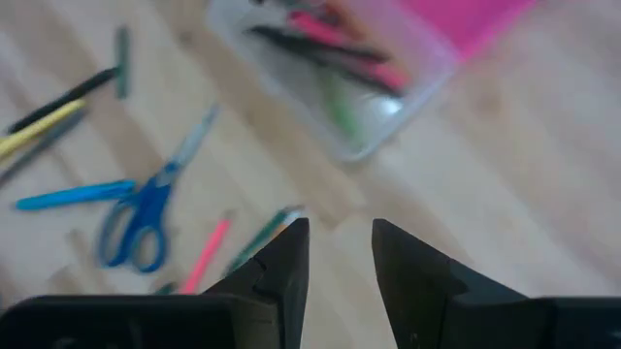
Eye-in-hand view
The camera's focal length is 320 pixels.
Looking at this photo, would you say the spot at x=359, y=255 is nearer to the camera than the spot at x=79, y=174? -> Yes.
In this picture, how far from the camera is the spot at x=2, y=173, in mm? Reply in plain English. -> Roughly 349 mm from the viewpoint.
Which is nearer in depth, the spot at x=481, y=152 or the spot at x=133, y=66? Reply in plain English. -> The spot at x=481, y=152 is nearer the lens.
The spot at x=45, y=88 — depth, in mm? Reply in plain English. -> It's 359 mm away.
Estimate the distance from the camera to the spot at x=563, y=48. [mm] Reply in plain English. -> The camera is 294 mm from the spot at x=563, y=48.
